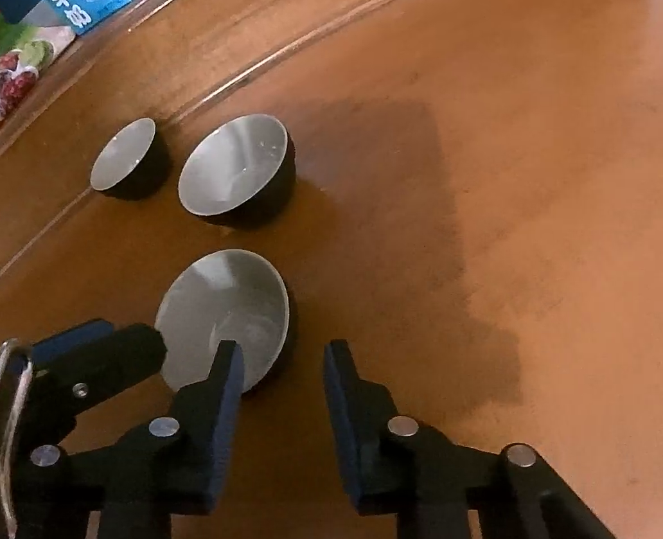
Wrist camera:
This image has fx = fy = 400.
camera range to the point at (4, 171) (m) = 0.218
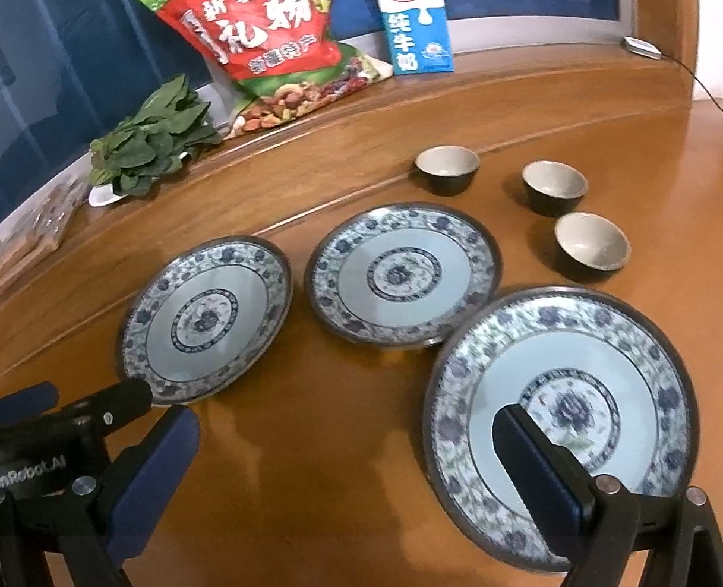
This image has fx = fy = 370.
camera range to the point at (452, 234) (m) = 0.291
